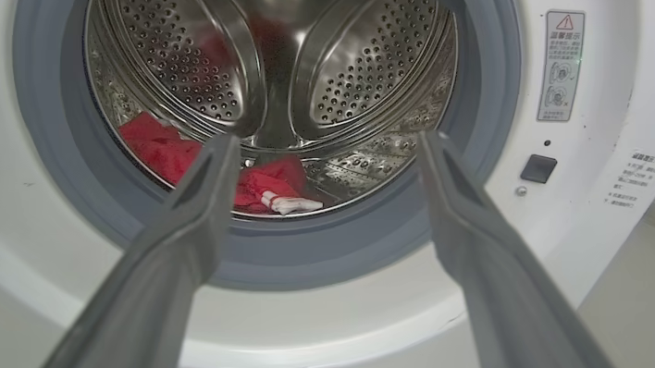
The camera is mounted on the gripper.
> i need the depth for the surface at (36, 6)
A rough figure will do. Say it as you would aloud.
Two hundred sixty-six millimetres
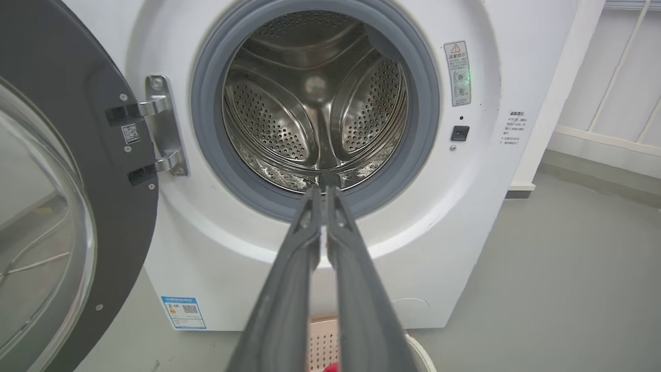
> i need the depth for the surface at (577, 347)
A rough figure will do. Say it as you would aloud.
Five hundred fifty-seven millimetres
